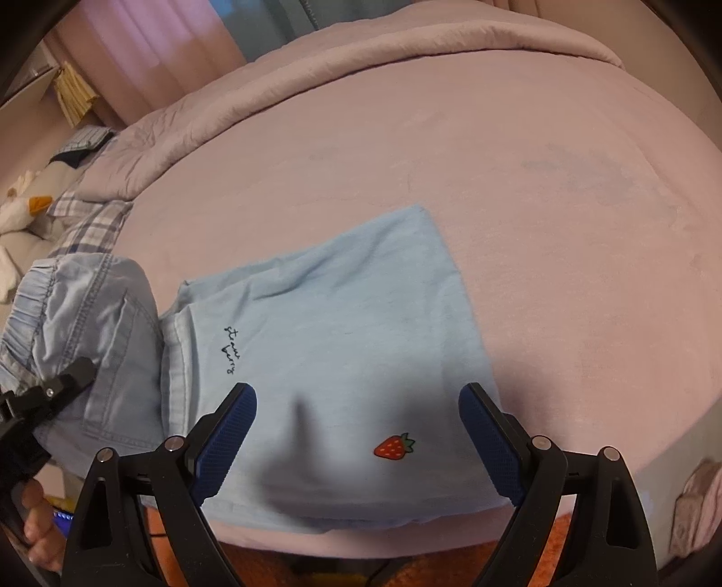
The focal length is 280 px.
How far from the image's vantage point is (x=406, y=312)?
161 mm

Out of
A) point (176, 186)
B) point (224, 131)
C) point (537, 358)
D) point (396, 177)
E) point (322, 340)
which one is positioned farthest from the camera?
point (224, 131)

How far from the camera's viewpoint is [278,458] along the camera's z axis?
14.7 cm

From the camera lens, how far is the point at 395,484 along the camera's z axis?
0.119m

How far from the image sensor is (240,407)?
10.0 cm

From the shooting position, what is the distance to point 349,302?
178mm

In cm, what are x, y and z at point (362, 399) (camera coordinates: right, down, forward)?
(0.2, 4.9, 14.8)

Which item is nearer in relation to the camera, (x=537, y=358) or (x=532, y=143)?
(x=537, y=358)

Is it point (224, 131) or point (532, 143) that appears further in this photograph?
point (224, 131)

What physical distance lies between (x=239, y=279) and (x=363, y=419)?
0.141 m

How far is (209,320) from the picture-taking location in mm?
194

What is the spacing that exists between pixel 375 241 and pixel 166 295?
0.263 metres

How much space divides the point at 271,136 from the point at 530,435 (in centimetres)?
50.1

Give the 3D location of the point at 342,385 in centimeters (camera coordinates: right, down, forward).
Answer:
(-0.9, 4.3, 15.6)

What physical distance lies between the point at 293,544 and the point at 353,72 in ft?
2.382

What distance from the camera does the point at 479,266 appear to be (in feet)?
0.531

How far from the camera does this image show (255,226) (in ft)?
0.860

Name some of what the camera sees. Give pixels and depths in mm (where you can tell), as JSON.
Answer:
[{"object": "rolled pink duvet", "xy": [361, 62]}, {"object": "pink bed", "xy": [496, 158], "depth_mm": 201}]
